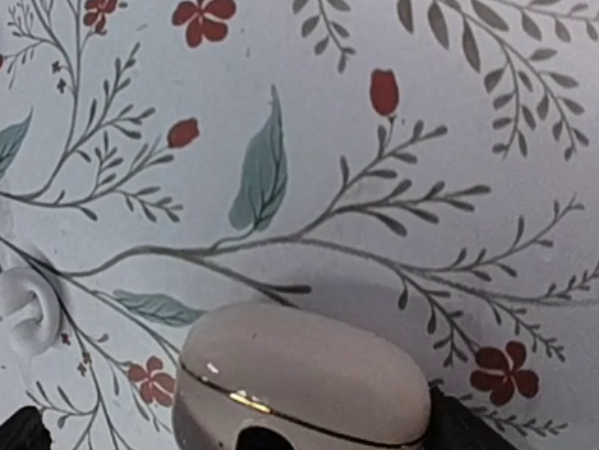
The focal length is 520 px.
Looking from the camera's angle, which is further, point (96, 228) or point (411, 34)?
point (96, 228)

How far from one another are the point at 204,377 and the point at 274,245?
33 mm

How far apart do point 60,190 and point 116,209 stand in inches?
0.89

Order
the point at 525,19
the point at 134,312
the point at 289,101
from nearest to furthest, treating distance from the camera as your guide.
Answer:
the point at 525,19, the point at 289,101, the point at 134,312

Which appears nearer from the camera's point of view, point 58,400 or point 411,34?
point 411,34

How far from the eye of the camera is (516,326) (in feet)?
0.317

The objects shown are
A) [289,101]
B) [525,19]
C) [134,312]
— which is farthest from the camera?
[134,312]

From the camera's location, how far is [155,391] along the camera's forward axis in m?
0.132

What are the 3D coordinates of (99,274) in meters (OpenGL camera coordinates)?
(-0.055, -0.014, -0.135)

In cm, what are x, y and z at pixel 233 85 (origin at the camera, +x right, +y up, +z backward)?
(-1.5, 3.2, -11.4)

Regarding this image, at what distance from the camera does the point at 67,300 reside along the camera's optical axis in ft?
0.464

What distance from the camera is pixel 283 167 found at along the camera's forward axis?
11.2 centimetres

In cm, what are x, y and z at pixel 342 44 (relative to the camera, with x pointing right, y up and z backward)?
(1.0, 3.7, -10.4)

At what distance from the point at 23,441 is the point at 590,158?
117mm

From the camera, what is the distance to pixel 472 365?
101mm

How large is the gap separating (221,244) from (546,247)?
71 mm

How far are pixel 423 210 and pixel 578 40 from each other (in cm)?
4.6

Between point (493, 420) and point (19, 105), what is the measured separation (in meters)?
0.157

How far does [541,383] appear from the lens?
9.6cm

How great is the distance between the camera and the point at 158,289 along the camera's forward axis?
128 millimetres

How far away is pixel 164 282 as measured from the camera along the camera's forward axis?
5.00 inches

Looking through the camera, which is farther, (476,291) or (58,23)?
(58,23)

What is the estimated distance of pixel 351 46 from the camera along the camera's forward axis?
0.338ft
